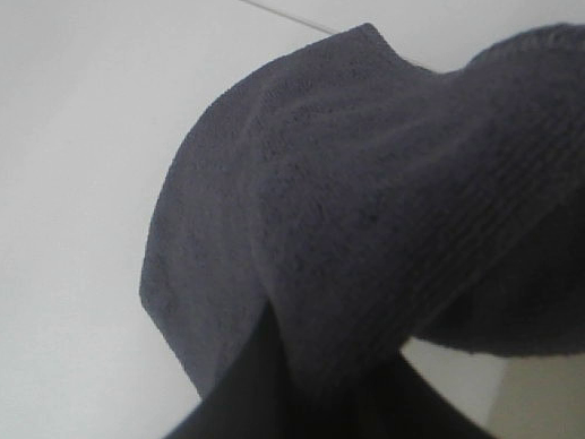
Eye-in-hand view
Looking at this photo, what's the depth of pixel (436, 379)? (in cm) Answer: 42 cm
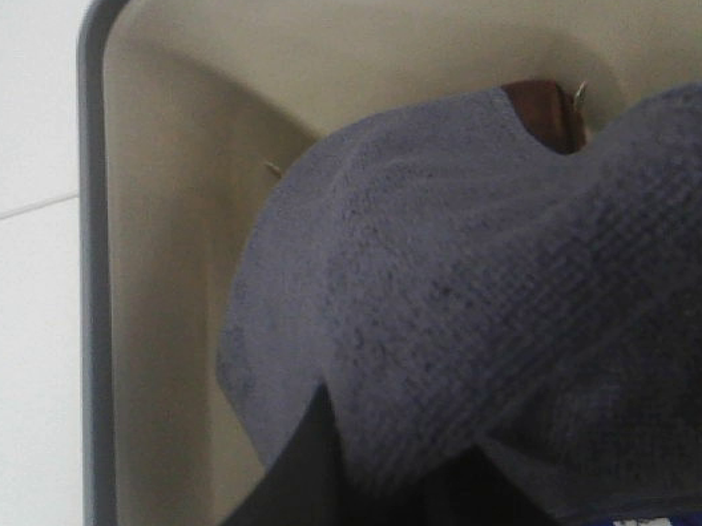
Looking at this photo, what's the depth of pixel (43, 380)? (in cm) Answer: 47 cm
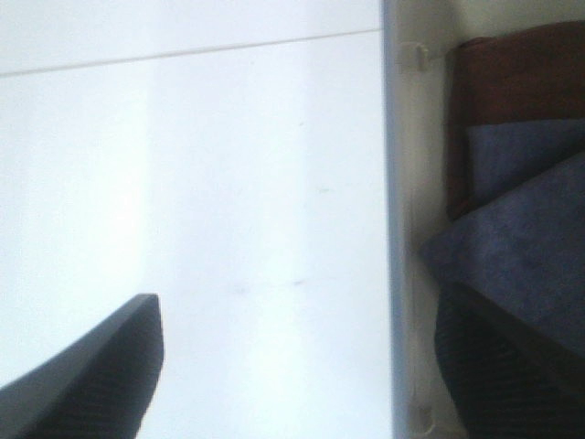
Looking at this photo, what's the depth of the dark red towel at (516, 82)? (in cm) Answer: 37 cm
